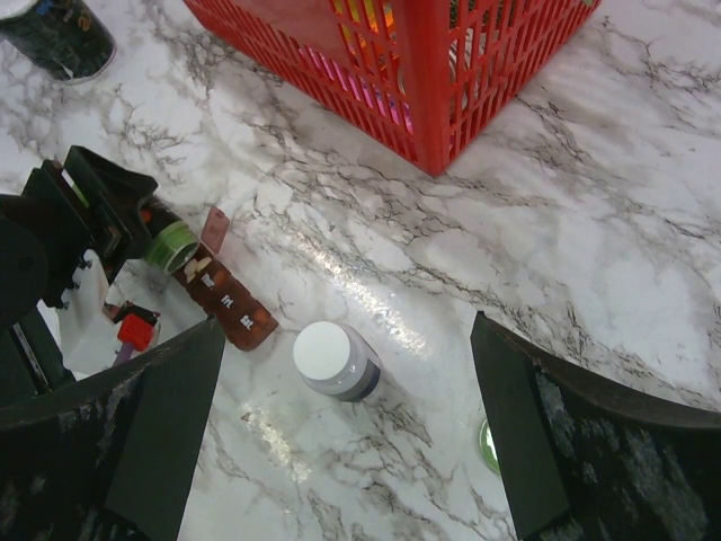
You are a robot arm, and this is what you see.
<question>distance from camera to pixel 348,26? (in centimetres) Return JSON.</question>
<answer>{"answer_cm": 27.7}</answer>
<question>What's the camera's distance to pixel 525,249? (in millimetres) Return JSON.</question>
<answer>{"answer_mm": 373}</answer>
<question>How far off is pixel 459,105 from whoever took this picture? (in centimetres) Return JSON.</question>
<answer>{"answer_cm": 32.9}</answer>
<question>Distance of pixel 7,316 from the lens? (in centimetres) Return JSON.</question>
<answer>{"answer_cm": 20.7}</answer>
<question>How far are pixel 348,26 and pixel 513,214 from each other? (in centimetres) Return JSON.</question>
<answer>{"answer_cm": 20.6}</answer>
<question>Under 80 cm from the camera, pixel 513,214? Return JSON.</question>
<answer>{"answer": true}</answer>
